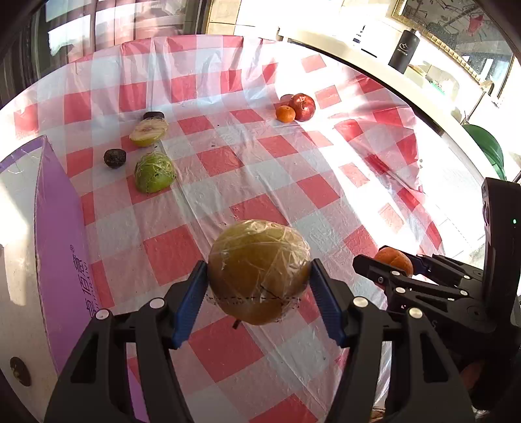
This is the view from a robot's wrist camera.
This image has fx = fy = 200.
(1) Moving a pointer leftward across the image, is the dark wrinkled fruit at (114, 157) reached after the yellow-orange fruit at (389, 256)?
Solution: yes
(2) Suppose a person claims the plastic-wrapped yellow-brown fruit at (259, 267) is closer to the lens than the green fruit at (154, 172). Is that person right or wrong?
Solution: right
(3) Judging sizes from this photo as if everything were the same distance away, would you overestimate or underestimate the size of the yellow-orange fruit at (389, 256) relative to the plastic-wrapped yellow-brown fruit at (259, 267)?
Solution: underestimate
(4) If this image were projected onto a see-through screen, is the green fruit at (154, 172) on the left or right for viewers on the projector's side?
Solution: left
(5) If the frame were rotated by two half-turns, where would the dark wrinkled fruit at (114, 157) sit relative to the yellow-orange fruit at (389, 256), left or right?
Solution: left
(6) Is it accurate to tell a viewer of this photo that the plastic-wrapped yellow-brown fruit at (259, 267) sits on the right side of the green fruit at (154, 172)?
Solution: yes
